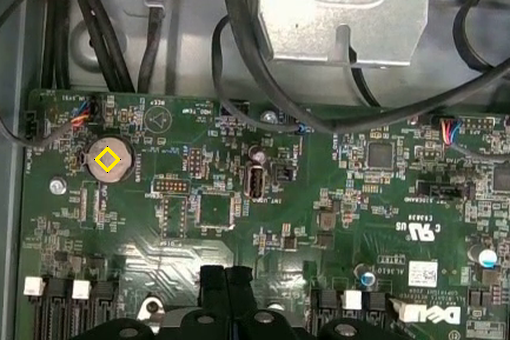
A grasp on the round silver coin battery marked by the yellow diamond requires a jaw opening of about 0.9 in.
